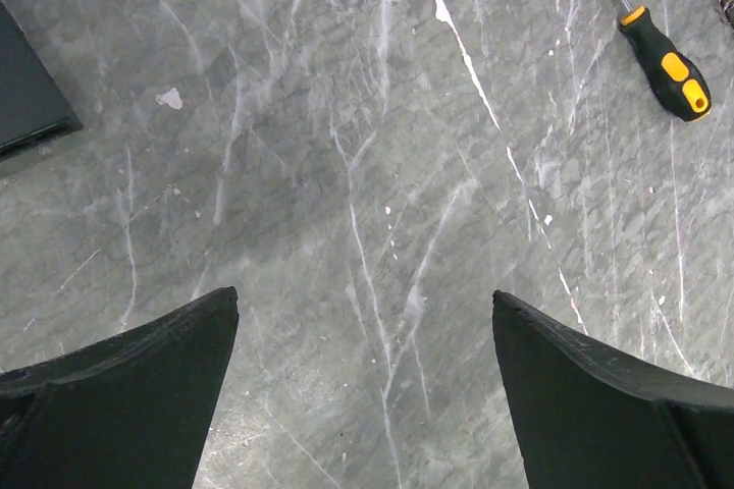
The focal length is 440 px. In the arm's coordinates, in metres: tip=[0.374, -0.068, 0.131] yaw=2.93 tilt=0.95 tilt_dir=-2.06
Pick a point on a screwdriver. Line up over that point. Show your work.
Screwdriver: pixel (675, 76)
Where the gripper would land: (300, 277)
Error right in the image ≈ 0.281 m
Error up in the image ≈ 0.151 m
Image right, in the arm's axes = (cos(yaw), sin(yaw)) = (cos(2.93), sin(2.93)) = (-0.978, 0.210)
Image up, in the arm's axes = (-sin(yaw), cos(yaw)) = (-0.210, -0.978)
Move = error right * image right + error up * image up = 0.281 * (-0.978, 0.210) + 0.151 * (-0.210, -0.978) = (-0.307, -0.089) m
New position = tip + move = (0.374, -0.068) + (-0.307, -0.089) = (0.067, -0.157) m
Length of the move = sqrt((-0.307)^2 + (-0.089)^2) = 0.320 m
Lined up to begin with (within 0.02 m)? 0.320 >= 0.02, so no
